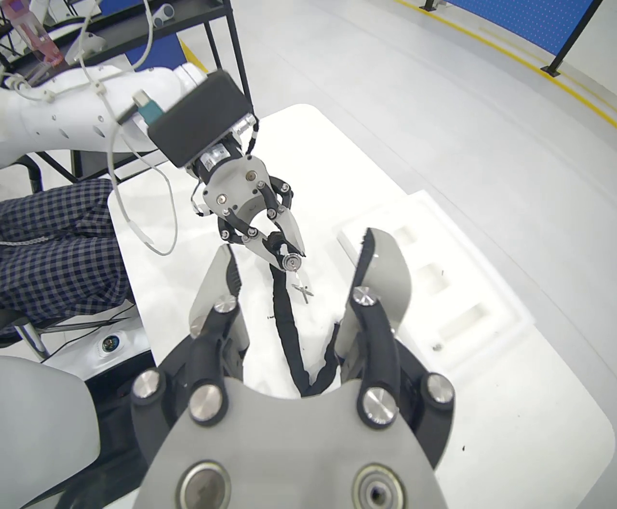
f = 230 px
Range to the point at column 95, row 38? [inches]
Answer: 25.2 inches
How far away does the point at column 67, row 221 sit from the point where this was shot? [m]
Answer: 0.608 metres
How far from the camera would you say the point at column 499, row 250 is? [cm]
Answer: 105.7 centimetres
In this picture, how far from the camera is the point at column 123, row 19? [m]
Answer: 0.779 metres
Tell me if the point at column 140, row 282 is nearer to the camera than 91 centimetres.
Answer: yes
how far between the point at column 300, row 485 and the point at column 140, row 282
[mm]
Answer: 511 millimetres
